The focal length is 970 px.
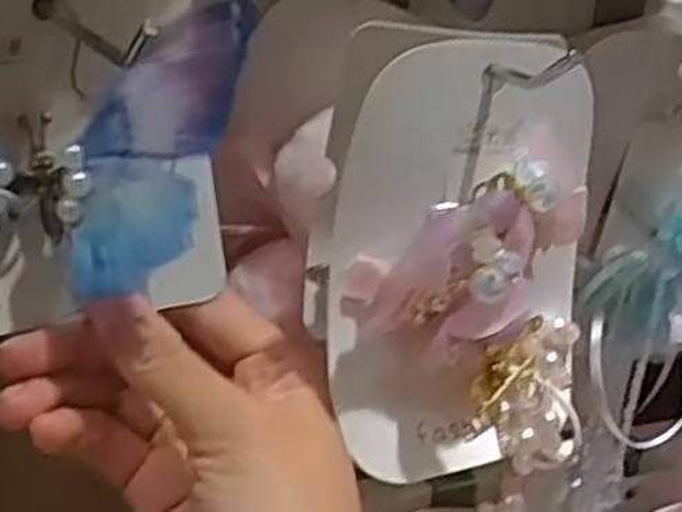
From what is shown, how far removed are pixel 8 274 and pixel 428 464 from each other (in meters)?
0.12

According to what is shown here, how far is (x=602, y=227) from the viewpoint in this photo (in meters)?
0.34

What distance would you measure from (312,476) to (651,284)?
0.16 meters

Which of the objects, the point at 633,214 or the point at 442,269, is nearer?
the point at 442,269

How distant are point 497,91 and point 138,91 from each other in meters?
0.09

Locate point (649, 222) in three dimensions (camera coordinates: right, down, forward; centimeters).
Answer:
(10.6, -1.2, 33.6)

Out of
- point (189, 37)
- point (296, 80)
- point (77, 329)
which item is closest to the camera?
point (189, 37)

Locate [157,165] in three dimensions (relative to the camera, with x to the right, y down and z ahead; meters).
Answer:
(-0.044, -0.022, 0.230)

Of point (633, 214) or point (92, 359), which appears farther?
point (633, 214)

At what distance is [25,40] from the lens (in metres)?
0.24

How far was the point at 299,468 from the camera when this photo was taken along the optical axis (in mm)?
232

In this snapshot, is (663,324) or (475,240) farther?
(663,324)

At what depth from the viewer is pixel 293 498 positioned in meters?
0.23

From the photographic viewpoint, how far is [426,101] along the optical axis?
9.65 inches

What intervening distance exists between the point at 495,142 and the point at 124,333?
11.0 cm

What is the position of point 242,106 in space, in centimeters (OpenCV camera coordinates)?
(-2.9, -4.4, 28.7)

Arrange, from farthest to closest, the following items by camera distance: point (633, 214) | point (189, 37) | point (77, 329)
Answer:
point (633, 214) > point (77, 329) > point (189, 37)

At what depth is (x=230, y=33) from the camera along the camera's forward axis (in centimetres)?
22.2

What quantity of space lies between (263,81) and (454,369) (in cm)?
10.0

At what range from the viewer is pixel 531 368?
0.892ft

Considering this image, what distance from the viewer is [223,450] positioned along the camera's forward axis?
0.23 m

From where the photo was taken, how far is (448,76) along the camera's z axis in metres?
0.25

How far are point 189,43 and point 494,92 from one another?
0.08 meters
